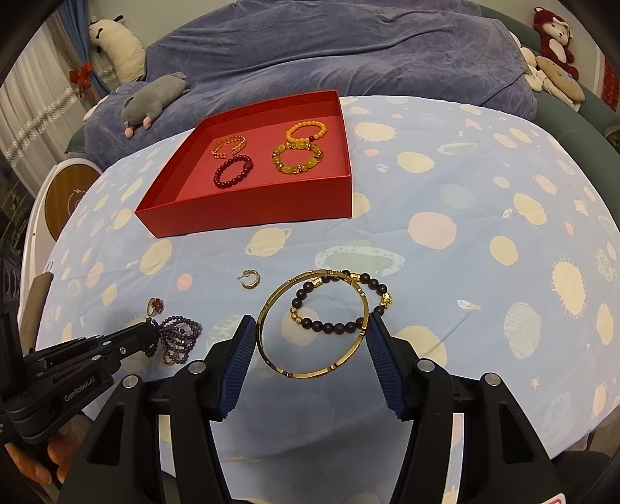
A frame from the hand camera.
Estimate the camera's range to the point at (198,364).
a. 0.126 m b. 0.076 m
b

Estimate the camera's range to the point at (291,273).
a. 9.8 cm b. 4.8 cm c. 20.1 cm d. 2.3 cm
c

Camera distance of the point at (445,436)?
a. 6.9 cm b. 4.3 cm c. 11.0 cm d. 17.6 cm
b

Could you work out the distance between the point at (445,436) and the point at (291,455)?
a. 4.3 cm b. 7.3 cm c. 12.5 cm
c

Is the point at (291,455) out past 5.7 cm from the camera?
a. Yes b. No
a

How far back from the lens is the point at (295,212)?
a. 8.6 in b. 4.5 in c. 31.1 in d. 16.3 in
a

